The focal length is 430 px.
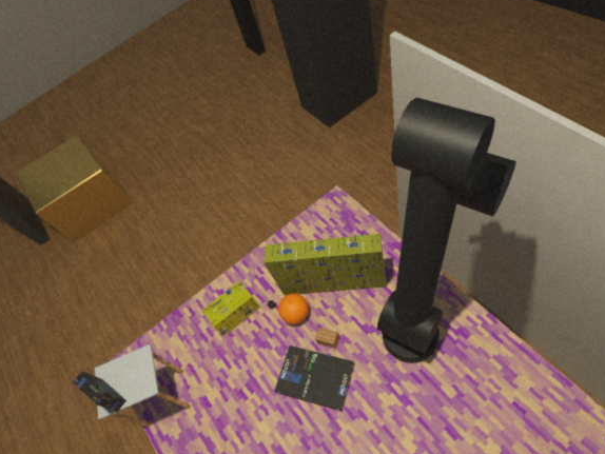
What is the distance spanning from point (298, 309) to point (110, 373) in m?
0.464

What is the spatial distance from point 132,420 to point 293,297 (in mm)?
485

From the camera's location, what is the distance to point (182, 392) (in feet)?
3.722

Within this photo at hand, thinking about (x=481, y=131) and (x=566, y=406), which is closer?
(x=481, y=131)

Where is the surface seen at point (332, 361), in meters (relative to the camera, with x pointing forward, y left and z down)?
(1.068, -0.077, 0.344)

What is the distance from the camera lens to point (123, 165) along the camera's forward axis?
2666 mm

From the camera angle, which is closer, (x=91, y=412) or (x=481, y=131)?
(x=481, y=131)

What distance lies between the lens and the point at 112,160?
8.911 ft

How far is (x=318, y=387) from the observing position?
1.041 meters

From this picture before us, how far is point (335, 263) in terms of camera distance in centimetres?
106.0

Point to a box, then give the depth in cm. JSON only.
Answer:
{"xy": [327, 264], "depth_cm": 106.5}

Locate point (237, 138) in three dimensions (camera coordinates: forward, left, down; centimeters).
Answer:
(258.5, 38.3, -52.6)

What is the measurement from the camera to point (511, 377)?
38.14 inches

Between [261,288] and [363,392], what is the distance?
0.418 m

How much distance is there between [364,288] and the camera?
46.24 inches

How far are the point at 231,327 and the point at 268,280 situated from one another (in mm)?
171

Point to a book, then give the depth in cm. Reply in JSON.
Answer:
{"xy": [315, 377], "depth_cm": 105.6}

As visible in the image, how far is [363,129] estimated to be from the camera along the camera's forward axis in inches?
94.79

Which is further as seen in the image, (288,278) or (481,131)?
(288,278)
